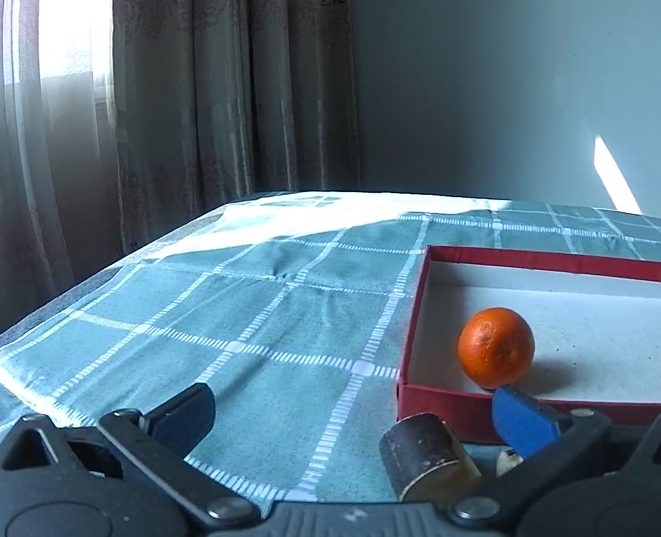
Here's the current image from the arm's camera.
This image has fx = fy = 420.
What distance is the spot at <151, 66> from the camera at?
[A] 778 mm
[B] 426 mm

[A] 778 mm

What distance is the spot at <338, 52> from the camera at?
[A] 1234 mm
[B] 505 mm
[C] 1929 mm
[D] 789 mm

[A] 1234 mm

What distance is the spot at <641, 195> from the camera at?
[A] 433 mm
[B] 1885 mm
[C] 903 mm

[C] 903 mm

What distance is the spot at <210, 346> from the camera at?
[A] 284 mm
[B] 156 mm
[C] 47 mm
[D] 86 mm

[A] 284 mm

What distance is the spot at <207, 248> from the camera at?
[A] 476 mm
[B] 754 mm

[A] 476 mm

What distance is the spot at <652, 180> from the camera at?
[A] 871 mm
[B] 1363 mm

[A] 871 mm

